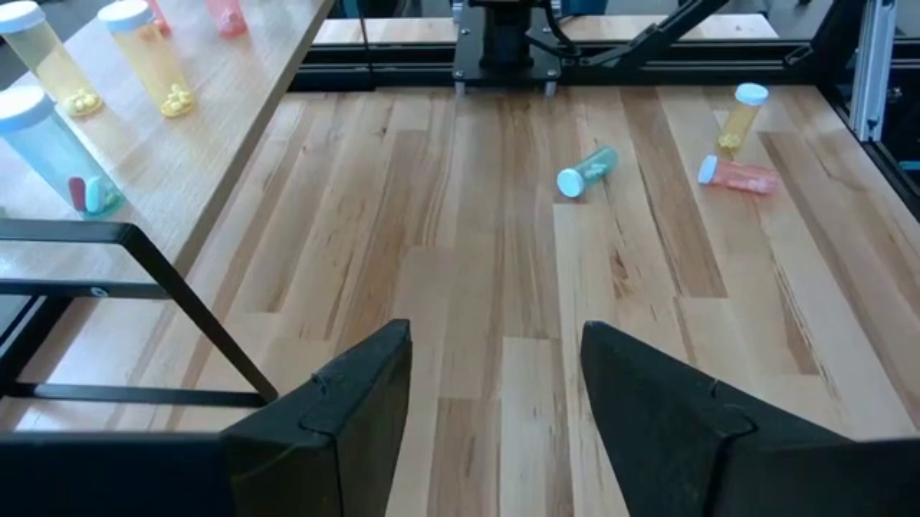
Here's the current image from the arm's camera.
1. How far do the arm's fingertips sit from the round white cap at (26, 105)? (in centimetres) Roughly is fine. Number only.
23
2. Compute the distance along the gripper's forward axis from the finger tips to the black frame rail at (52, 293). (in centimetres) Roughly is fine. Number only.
10
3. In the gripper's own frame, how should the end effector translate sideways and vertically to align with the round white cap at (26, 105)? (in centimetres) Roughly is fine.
19 left, then 5 up
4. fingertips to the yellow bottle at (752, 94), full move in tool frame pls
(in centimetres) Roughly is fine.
25 right, then 6 up, then 35 forward
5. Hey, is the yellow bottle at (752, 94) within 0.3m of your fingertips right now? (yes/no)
No
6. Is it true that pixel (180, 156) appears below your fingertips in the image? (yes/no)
No
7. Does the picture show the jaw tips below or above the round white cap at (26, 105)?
Below
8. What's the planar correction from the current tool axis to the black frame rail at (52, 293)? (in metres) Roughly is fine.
0.20 left, then 0.03 down
